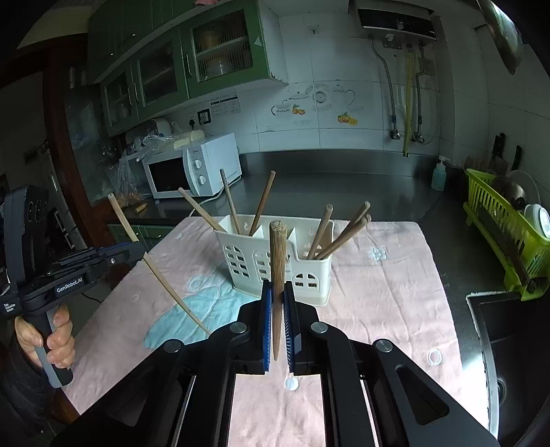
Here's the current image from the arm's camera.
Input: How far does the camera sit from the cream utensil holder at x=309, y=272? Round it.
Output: 32 centimetres
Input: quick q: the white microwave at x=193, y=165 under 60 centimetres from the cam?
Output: no
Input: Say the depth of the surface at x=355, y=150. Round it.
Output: 94 centimetres
